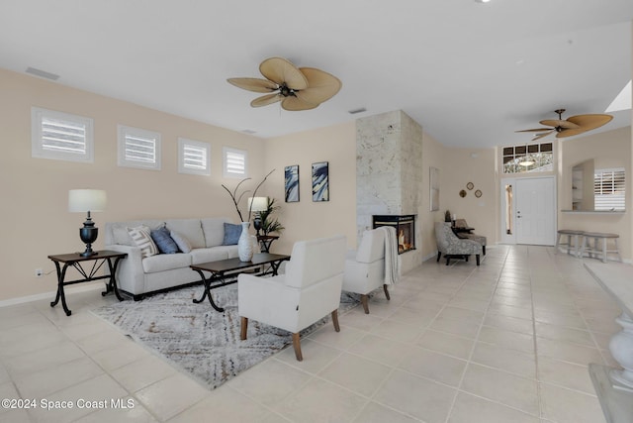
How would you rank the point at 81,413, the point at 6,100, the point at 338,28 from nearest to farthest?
the point at 81,413
the point at 338,28
the point at 6,100

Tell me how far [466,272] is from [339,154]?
3.20 m

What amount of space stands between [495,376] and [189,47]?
13.2 ft

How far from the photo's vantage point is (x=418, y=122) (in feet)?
18.8

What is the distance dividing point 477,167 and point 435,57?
5950mm

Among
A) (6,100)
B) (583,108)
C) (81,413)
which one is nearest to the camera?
(81,413)

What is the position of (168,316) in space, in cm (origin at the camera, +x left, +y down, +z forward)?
(160, 113, 314)

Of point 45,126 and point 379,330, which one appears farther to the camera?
point 45,126

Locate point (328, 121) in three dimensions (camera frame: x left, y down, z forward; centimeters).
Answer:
(-24, -175, 566)

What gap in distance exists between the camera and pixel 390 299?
12.2ft

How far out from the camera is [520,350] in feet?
7.88

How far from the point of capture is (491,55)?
3.25 meters

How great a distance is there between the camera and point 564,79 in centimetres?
382

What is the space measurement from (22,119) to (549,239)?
11250mm

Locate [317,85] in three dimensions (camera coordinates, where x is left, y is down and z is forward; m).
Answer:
(-0.02, -1.28, 2.97)

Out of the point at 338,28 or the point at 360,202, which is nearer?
the point at 338,28

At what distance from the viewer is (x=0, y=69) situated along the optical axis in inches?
138

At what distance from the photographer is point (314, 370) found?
6.95ft

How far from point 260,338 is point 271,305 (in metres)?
0.44

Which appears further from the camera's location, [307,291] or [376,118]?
[376,118]

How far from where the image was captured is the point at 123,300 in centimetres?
369

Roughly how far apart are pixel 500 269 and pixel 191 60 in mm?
5979

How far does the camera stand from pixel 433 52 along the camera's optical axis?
318cm
